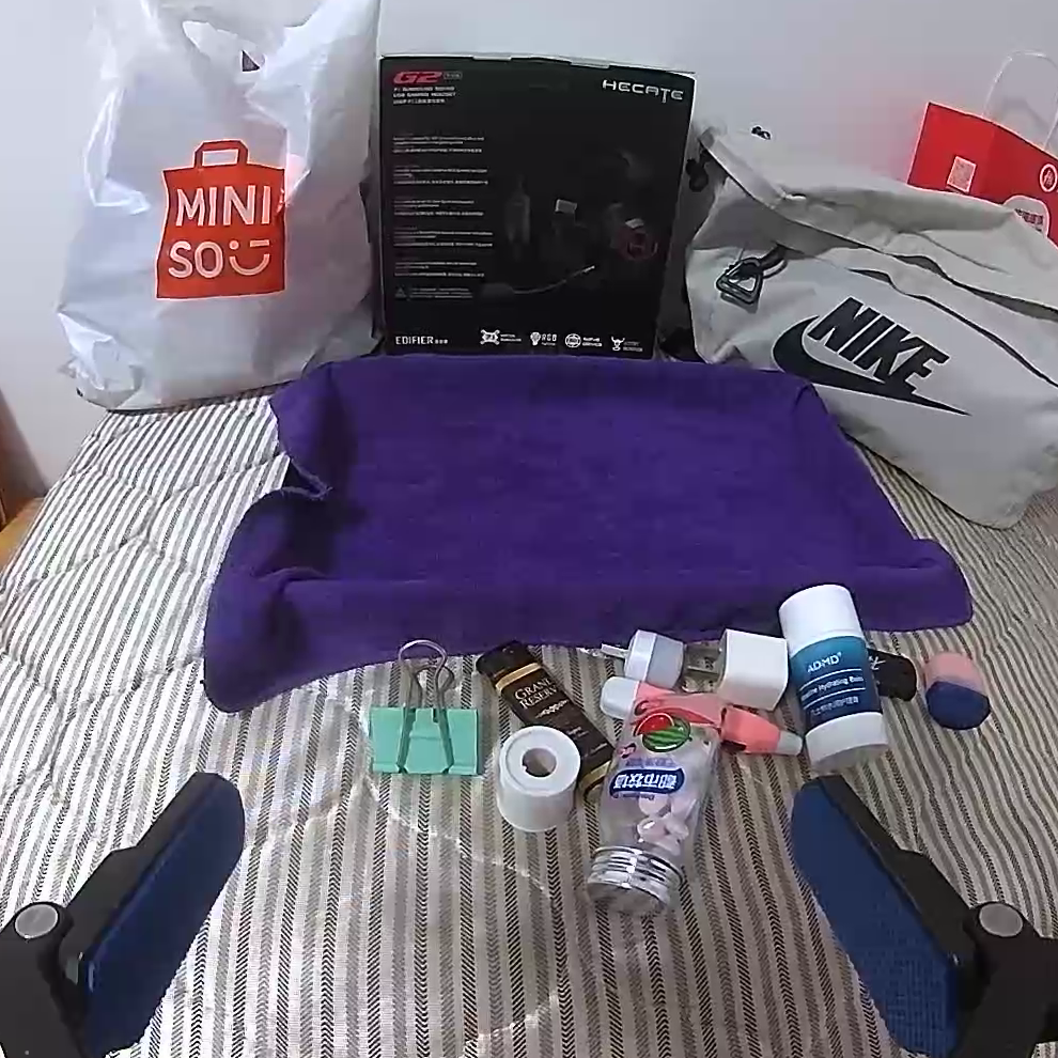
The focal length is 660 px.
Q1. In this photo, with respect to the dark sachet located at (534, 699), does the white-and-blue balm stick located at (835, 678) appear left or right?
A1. right

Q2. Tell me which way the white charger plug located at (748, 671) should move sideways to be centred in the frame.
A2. left

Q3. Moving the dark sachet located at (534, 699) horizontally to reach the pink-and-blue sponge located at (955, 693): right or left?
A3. right

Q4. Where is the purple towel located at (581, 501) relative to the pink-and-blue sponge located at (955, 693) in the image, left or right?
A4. left

